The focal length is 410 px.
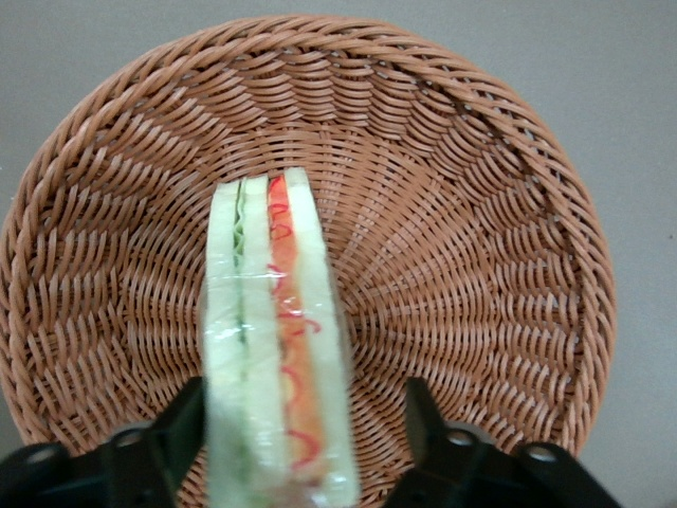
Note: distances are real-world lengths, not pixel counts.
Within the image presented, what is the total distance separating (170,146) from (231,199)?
1.88 inches

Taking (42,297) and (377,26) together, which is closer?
(377,26)

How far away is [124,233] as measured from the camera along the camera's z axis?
222 mm

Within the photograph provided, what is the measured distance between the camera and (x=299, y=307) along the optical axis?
0.520 feet

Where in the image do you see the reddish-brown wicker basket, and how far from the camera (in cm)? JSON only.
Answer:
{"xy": [476, 233], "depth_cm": 23.0}

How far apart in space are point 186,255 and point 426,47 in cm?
16.2

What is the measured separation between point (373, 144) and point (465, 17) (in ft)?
0.29

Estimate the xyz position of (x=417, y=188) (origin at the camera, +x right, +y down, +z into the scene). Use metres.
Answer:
(0.042, -0.039, 0.226)

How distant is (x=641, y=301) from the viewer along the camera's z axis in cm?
25.5

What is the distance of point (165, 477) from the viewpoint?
0.09 meters

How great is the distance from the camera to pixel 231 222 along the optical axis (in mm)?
180

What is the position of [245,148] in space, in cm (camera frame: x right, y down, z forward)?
(-5.1, -5.9, 21.9)

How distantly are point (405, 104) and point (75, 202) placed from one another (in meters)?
0.17

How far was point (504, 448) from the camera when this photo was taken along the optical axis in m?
0.22

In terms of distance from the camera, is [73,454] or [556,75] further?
[556,75]

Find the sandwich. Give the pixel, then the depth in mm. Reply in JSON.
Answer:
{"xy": [277, 349], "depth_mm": 154}

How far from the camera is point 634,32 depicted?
0.752ft

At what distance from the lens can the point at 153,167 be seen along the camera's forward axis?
20.9 cm

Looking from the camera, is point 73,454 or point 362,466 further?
point 362,466
